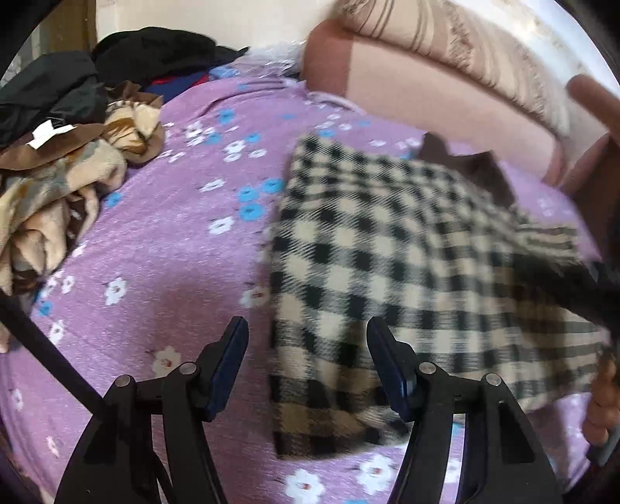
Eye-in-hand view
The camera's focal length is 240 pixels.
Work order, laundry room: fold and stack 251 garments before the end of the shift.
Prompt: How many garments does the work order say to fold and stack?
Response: The work order says to fold and stack 251 garments.

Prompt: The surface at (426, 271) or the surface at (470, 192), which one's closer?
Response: the surface at (426, 271)

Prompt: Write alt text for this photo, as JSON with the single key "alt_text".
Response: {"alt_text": "Black gripper jaws in front of a checked cloth spread on a purple floral sheet, with a pile of clothes to the left and cushions behind."}

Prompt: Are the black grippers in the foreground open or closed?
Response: Both of the black grippers in the foreground are open.

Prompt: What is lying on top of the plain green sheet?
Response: The sheet isn't plain green but purple with white and blue flowers, and a checked cloth and a pile of clothes are lying on it.

